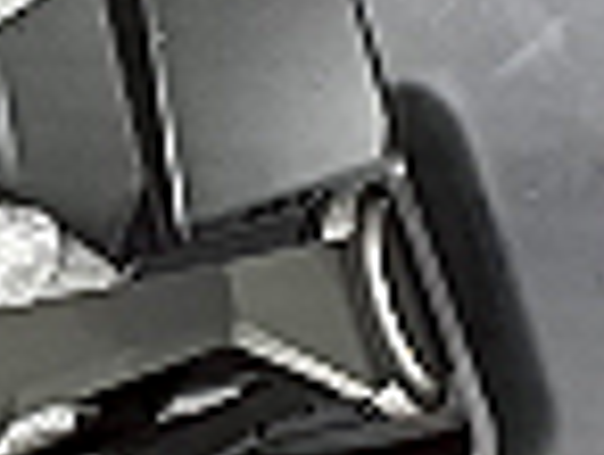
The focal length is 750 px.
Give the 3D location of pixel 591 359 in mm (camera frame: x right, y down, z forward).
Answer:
(146, 66, 394)

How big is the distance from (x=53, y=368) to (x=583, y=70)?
1.004ft

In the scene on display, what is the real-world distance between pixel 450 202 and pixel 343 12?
0.162m

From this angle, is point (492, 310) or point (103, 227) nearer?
point (492, 310)

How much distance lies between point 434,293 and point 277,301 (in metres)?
0.106

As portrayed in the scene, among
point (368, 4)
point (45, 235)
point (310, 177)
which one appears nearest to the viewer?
point (45, 235)

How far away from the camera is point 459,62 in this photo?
416 mm

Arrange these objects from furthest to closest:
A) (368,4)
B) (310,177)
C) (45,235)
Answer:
(310,177) → (368,4) → (45,235)

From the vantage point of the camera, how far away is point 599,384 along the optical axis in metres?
0.393

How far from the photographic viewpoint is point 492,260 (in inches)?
16.10

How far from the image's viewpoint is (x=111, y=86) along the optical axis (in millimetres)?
552

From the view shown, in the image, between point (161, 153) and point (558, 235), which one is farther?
point (161, 153)

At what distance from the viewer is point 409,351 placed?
36.8 centimetres

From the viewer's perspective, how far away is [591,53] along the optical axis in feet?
1.274

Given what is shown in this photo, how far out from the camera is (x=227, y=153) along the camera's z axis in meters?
0.547

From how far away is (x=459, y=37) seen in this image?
416 mm

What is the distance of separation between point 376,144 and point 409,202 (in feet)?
0.301

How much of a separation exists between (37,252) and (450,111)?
237 mm

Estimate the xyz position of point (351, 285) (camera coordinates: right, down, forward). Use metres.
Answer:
(0.023, 0.027, 0.361)

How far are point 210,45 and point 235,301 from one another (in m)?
0.307

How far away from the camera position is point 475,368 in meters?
0.399

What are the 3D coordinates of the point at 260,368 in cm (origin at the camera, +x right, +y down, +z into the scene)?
(-1.9, 6.3, 34.5)

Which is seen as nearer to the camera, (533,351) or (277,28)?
(533,351)
